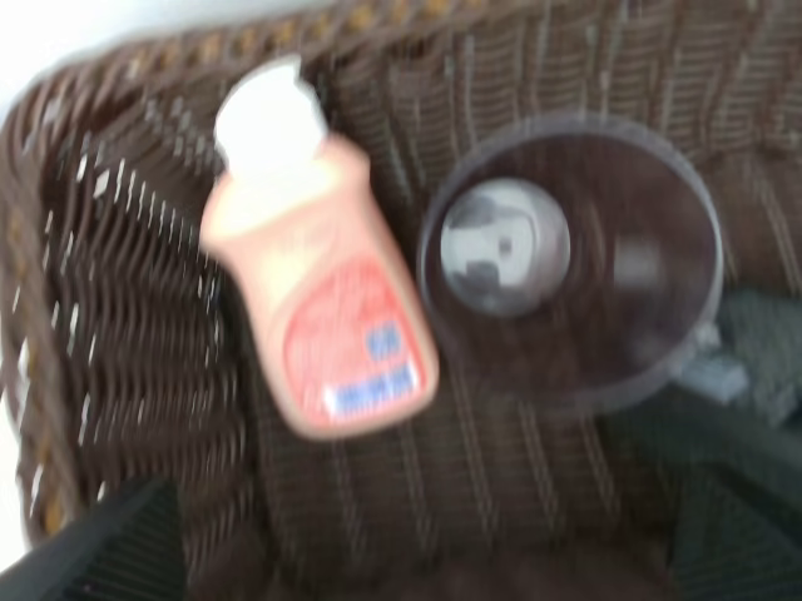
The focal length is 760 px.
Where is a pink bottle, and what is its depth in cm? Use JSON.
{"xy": [293, 224], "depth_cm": 20.4}
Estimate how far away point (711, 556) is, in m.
0.110
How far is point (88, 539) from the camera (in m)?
0.096
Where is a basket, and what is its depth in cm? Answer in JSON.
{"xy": [132, 381], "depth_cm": 21.5}
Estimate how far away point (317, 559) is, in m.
0.266
